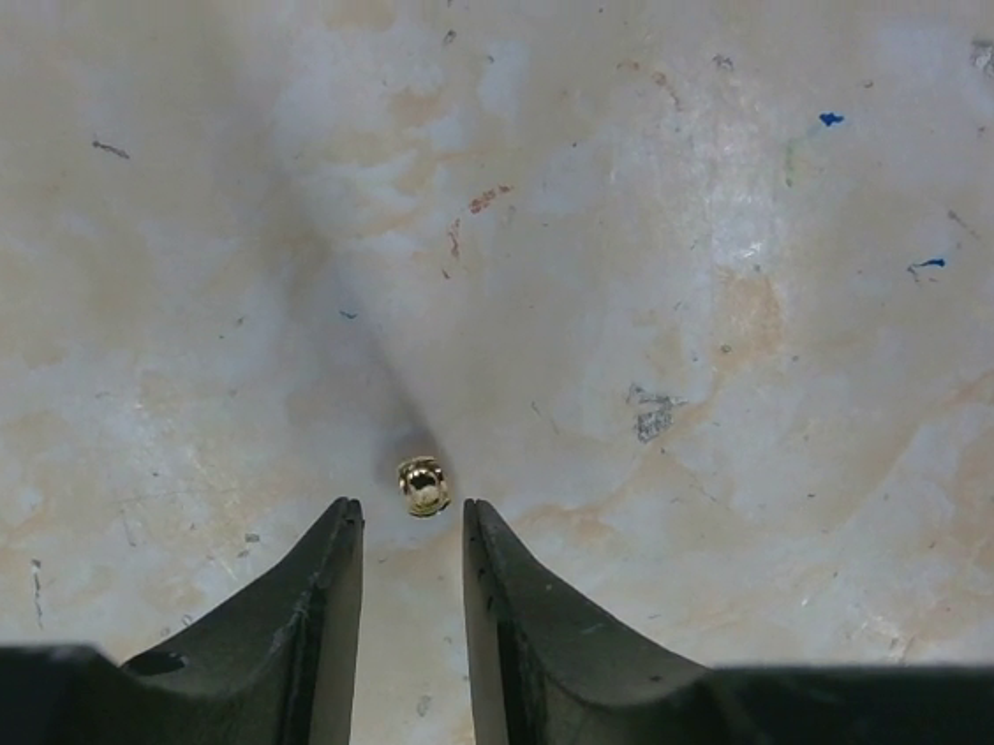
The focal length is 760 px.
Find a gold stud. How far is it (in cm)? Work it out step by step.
Location: (422, 474)
Opposite edges: (414, 457), (433, 514)
Size in the image = sqrt((433 - 414)^2 + (514 - 457)^2) = 60 px
Physical size: about 1.3 cm
Depth = focal length * physical size / size in the image = 760 * 1.3 / 60 = 16.5 cm
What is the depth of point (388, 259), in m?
0.148
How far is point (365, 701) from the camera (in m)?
0.183
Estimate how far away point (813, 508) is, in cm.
15.9
